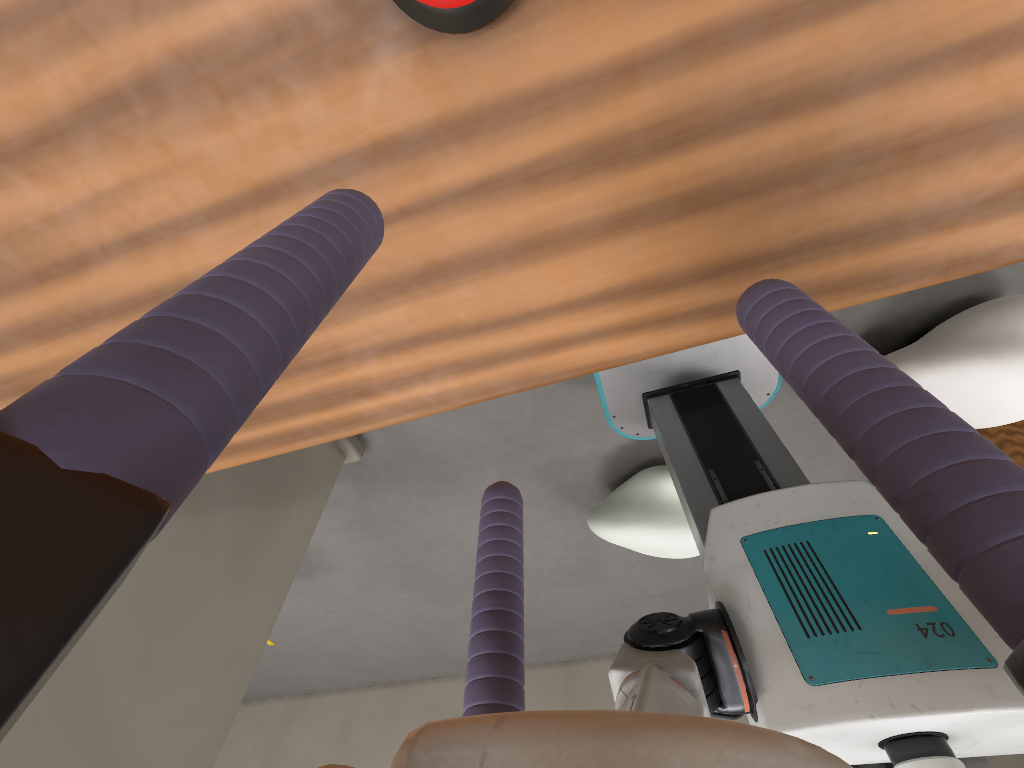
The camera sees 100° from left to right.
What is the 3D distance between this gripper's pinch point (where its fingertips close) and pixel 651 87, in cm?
27.5

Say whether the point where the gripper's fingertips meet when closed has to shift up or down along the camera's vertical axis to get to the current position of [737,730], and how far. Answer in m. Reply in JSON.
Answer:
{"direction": "down", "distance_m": 0.039}

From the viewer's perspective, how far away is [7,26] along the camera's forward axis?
0.942 ft

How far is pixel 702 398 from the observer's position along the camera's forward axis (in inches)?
45.14

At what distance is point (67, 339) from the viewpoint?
43.5cm

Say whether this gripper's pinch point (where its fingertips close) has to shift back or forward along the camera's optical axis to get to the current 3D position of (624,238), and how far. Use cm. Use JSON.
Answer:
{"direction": "forward", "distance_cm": 22.9}

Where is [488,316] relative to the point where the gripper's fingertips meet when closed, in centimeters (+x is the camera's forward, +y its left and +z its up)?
(27.6, 3.2, 5.6)

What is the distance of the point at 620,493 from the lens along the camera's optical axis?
1.635 metres

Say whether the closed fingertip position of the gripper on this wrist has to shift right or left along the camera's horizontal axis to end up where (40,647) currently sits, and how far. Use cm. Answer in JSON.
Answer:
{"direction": "left", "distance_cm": 4.1}

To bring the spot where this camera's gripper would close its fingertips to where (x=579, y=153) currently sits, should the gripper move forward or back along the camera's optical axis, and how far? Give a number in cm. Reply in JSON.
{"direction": "forward", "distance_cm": 19.0}

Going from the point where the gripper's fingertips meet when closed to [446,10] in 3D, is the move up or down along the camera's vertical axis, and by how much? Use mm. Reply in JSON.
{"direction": "up", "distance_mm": 222}

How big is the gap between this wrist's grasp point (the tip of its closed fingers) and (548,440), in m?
1.583

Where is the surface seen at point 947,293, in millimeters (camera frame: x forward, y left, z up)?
(1310, -1331, 277)

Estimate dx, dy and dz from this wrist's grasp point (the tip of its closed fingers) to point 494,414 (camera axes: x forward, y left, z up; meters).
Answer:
(1.479, 0.075, -0.125)

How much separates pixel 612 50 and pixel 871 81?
0.185 m

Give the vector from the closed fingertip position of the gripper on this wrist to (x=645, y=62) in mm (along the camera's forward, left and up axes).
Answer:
(156, -83, 213)

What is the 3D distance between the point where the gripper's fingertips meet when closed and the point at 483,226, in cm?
25.8

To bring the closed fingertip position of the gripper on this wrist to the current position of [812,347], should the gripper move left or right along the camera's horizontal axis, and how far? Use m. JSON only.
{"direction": "right", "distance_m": 0.056}

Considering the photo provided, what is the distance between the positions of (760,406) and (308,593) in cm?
250.7

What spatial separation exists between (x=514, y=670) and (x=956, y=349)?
1.535 m
